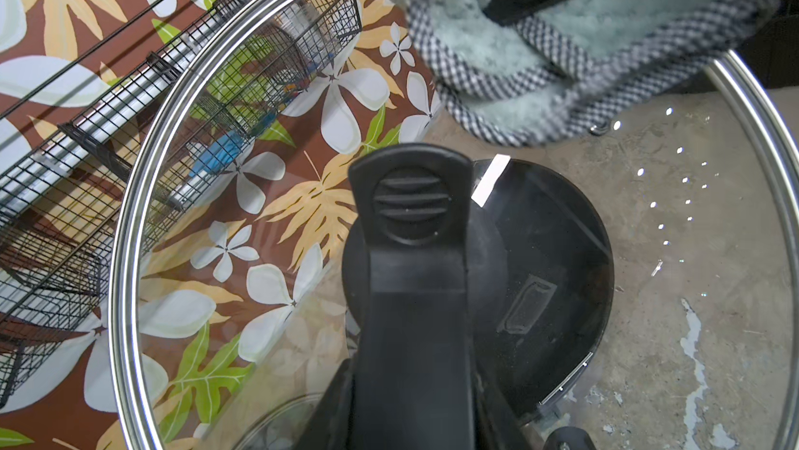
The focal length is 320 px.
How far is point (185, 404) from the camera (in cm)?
53.7
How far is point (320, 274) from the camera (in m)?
0.669
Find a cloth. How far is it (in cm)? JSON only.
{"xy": [534, 80], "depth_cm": 11.8}
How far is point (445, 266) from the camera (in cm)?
9.3
